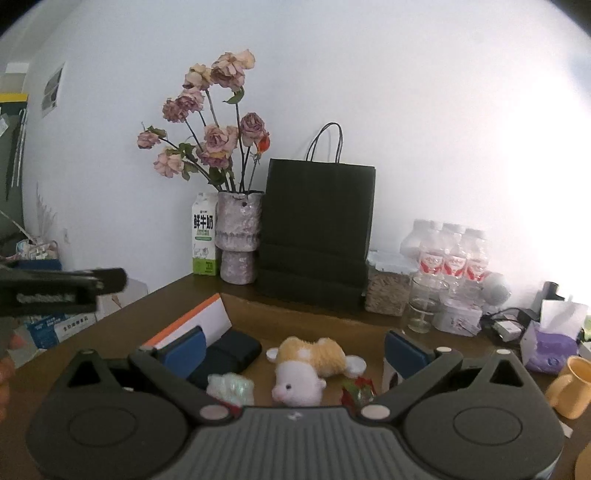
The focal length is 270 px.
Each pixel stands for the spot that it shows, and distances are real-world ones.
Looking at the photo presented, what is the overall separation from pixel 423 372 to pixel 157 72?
3.792 ft

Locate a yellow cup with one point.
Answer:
(570, 385)

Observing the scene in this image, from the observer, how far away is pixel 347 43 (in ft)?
1.787

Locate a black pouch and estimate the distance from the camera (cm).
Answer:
(229,356), 38.7 cm

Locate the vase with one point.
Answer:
[239, 236]

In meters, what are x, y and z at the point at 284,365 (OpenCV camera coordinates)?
(-0.016, 0.132, 0.352)

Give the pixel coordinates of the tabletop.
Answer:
[314, 309]

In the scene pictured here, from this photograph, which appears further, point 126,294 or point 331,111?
point 126,294

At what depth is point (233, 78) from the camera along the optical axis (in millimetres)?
404

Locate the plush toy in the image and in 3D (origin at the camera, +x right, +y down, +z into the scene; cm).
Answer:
(308, 369), at (1.6, 13.6, 34.4)

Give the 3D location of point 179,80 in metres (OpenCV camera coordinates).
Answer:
(-0.403, -0.641, 0.724)

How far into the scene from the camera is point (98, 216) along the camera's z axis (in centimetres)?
103.9

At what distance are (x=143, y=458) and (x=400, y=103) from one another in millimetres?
741

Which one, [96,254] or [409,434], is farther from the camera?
[96,254]

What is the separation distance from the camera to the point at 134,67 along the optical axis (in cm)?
76.3

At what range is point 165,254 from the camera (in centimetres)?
93.6

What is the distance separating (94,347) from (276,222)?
1.577 feet

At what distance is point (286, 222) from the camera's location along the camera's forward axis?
0.631m

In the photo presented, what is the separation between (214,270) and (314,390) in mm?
535

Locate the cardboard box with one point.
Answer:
(192,324)

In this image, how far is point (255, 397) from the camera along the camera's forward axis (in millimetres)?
350

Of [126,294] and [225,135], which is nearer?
[225,135]

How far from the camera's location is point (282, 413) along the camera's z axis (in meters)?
0.056
